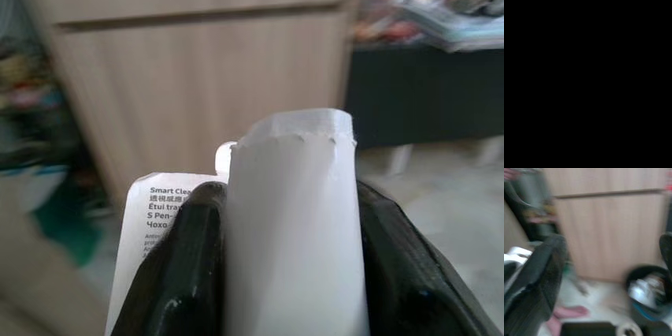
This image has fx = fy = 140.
Which is farther out, the bin @ column 650, row 294 or the spot at pixel column 583, row 251?
A) the spot at pixel column 583, row 251
B) the bin @ column 650, row 294
A

Guess how far the spot at pixel column 624, row 248 is from the lens.
A) 125.4 centimetres
B) 79.5 centimetres
C) 50.4 centimetres
B

I want to know how far the spot at pixel column 624, row 250 is from the camera.
A) 80.2 centimetres
B) 154.6 centimetres
C) 297.7 centimetres
D) 573.4 centimetres
A

Of the spot at pixel column 620, row 186 and the spot at pixel column 545, row 269, which has the smaller depth?
A) the spot at pixel column 620, row 186
B) the spot at pixel column 545, row 269
B

How far is the bin @ column 650, row 294 to the spot at pixel column 620, row 186?
A) 23.9 centimetres
B) 56.0 centimetres
C) 36.6 centimetres
D) 85.6 centimetres
B

Distance of the spot at pixel column 575, row 228 from the lens?
A) 83.4 centimetres
B) 290.8 centimetres
C) 155.8 centimetres
A

Let me know the depth of the spot at pixel column 634, row 235.
A) 33.4 centimetres
B) 15.4 centimetres
C) 72.3 centimetres
C

